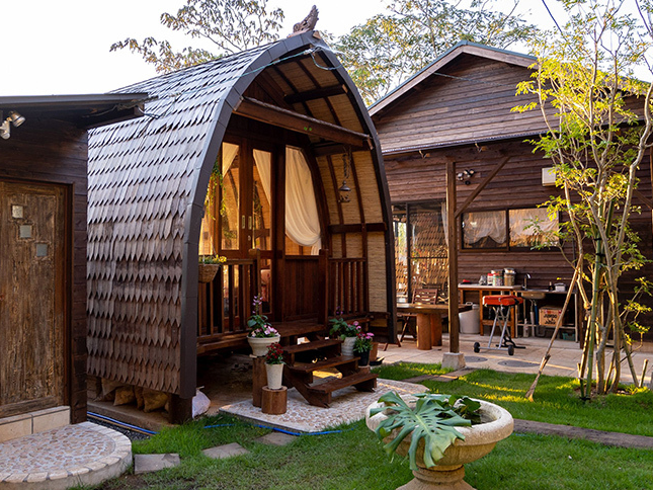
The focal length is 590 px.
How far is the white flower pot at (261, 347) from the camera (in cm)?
629.7
